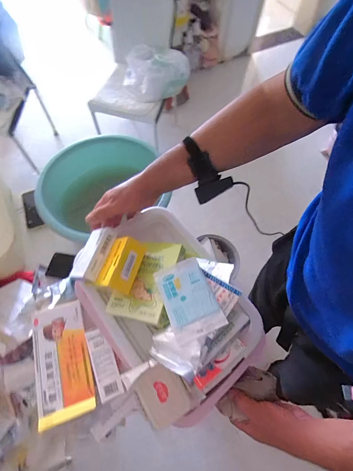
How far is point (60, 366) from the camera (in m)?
0.483
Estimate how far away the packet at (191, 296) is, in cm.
40.3
